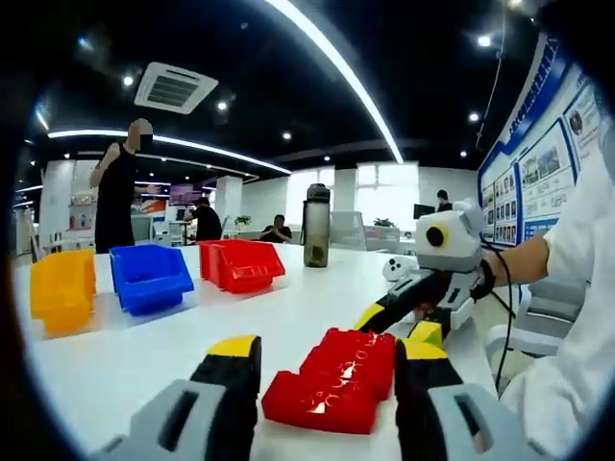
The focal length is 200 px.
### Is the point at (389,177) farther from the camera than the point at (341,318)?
Yes.

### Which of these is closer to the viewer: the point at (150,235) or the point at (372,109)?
point at (150,235)

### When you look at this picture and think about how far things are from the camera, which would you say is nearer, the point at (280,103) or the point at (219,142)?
point at (280,103)

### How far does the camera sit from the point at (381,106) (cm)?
249

